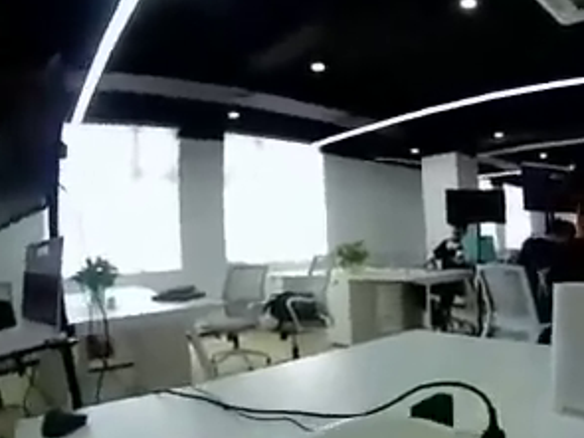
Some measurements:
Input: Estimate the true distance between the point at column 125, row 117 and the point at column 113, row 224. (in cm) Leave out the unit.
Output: 133.5
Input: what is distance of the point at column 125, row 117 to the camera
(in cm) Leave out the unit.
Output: 489.9
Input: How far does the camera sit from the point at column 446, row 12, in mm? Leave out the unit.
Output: 3062
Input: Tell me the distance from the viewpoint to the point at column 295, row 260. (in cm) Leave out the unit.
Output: 610.6
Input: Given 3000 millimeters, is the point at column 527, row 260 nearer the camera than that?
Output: yes
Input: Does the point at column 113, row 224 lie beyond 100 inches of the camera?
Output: yes
